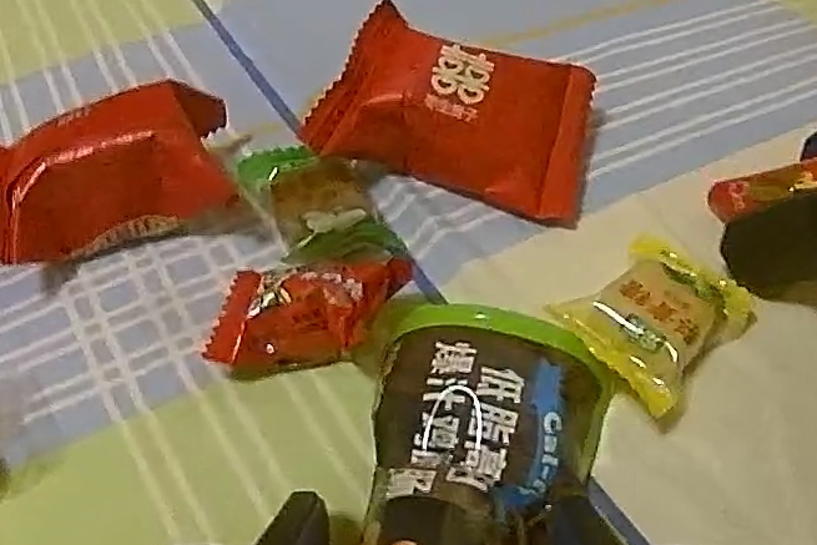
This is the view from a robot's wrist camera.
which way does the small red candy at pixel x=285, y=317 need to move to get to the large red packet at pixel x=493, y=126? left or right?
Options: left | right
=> right
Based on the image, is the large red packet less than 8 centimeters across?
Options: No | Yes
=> Yes
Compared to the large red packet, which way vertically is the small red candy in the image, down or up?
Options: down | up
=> down
